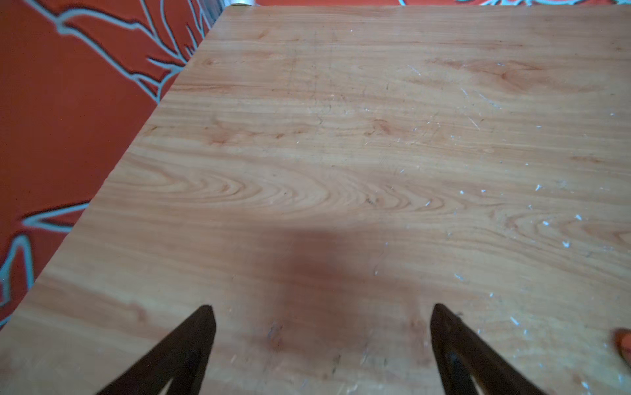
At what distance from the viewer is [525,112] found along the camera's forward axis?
233 mm

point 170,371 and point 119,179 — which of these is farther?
point 119,179

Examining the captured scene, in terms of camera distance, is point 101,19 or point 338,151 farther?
point 101,19

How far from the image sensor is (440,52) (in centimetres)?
29.1

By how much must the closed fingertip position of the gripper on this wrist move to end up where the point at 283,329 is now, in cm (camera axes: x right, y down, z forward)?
(-2.6, 4.5, 6.8)

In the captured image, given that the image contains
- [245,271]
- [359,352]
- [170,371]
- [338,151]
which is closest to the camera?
[170,371]

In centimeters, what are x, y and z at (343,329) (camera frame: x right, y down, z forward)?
(1.8, 9.4, 16.0)

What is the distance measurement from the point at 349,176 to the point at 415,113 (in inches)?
4.22

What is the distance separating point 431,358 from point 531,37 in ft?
1.252

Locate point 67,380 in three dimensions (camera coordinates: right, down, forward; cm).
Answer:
(-18.4, 12.9, 16.2)

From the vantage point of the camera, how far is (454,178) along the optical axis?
0.206 metres

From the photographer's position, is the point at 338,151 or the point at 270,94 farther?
the point at 270,94

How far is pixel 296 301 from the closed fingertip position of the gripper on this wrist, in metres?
0.083

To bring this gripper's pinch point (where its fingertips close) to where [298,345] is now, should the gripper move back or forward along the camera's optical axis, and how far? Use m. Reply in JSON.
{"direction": "forward", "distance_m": 0.063}

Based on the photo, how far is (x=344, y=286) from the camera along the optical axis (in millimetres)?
173

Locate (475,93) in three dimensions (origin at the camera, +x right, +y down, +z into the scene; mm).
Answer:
(178, -104, 252)

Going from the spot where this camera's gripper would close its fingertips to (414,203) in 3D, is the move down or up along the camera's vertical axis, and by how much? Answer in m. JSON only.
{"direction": "up", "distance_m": 0.040}

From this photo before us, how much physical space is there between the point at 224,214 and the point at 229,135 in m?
0.096

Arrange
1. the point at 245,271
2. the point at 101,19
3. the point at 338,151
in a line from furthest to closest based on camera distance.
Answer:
the point at 101,19, the point at 338,151, the point at 245,271

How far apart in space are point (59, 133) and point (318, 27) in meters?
0.354

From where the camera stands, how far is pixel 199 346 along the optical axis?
0.281 ft

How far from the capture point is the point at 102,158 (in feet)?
0.933

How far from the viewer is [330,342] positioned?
6.18 inches

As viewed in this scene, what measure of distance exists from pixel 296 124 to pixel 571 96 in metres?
0.299

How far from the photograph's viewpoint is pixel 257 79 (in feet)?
0.993

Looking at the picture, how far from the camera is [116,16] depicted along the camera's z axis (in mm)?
287

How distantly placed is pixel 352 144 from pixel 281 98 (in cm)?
11.3
